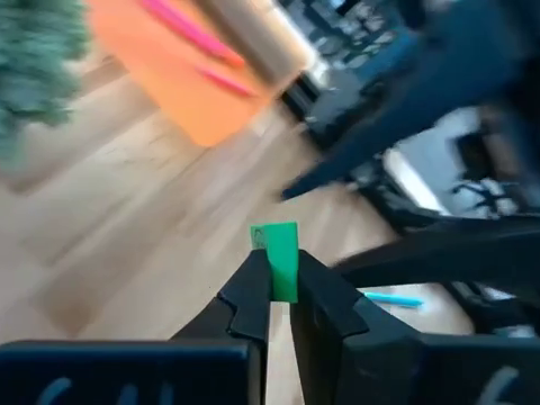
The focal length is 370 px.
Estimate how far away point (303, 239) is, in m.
0.410
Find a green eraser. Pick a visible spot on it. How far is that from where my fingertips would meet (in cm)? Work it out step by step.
Where the fingertips would meet: at (282, 269), depth ≈ 11.0 cm
Green eraser: at (275, 236), depth ≈ 9.8 cm
Forward = object depth - fingertip depth = 9.8 - 11.0 = -1.2 cm
Right of the fingertips ≈ -0.3 cm
Down from the fingertips ≈ -1.1 cm
Straight-line distance = √(forward² + right² + down²) = √((-1.2)² + (-0.3)² + (-1.1)²) = 1.7 cm
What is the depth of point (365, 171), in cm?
51.1
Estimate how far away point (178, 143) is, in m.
0.357
